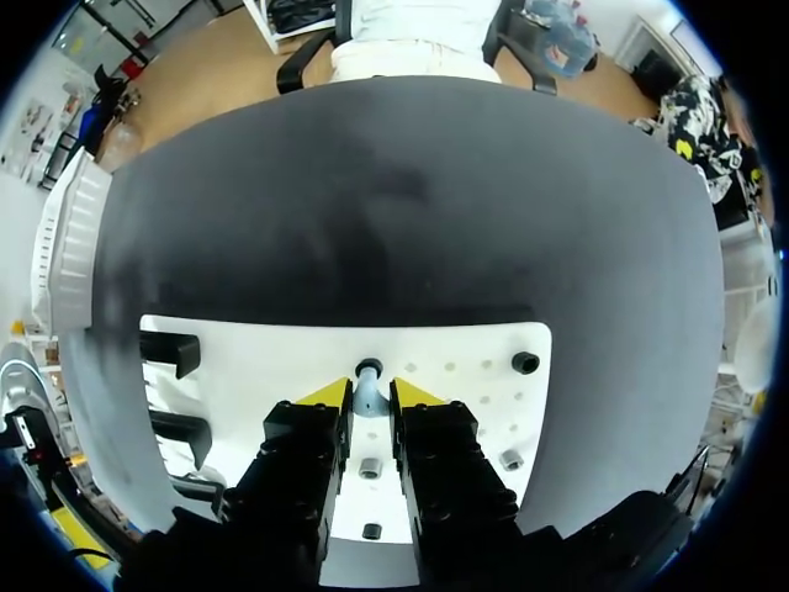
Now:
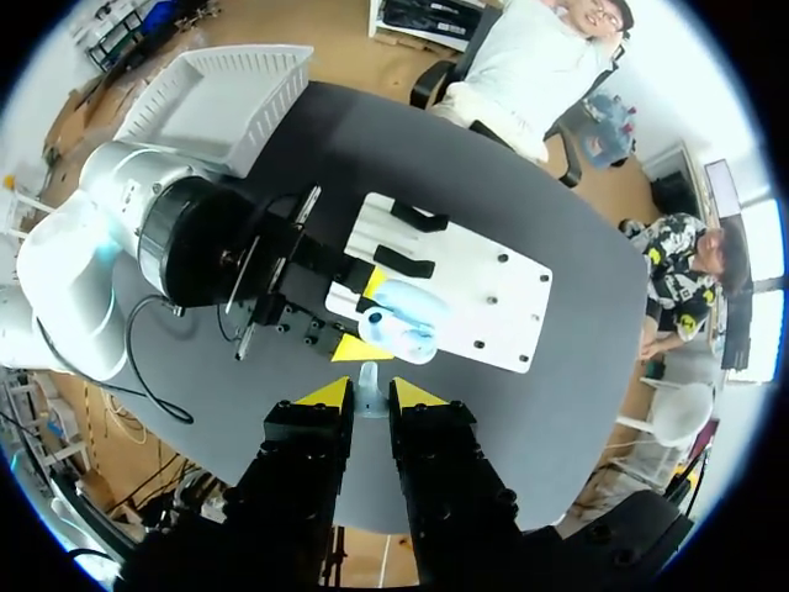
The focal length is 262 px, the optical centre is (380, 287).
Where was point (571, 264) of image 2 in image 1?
[599, 264]
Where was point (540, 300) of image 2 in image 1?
[524, 410]
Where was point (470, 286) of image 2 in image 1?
hidden
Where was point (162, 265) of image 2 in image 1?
moved
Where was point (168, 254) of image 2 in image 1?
moved
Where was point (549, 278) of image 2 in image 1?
[542, 348]
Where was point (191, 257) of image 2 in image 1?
moved
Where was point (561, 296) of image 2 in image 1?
[587, 360]
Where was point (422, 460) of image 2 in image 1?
on the gripper
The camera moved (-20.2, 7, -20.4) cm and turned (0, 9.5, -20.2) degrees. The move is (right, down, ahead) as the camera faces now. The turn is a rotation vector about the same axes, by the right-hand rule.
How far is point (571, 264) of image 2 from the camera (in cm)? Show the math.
Match in image 1: (599, 264)
Lens distortion: too large to triangulate
Depth by eye ≈ 35.1 cm
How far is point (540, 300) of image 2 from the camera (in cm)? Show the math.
Match in image 1: (524, 410)
Lens distortion: too large to triangulate
Depth by eye ≈ 33.1 cm
